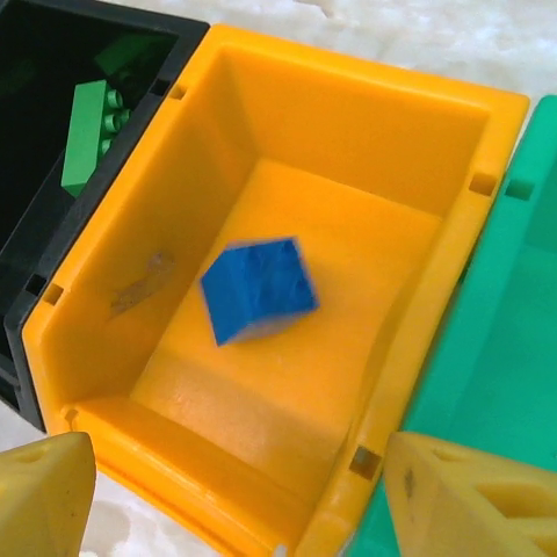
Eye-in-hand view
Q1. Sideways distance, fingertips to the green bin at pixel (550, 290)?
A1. Best guess: 0.132 metres right.

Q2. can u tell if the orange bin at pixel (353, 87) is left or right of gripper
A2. Right!

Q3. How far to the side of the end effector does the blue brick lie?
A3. Looks like 0.008 metres right.

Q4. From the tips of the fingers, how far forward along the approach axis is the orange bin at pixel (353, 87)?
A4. The orange bin at pixel (353, 87) is 0.108 metres ahead.

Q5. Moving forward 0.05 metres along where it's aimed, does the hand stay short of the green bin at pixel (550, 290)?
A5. Yep.

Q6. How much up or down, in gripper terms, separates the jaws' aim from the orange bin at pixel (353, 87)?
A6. Moving 0.065 metres up aligns it.

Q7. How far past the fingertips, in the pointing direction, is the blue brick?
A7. Approximately 0.089 metres.

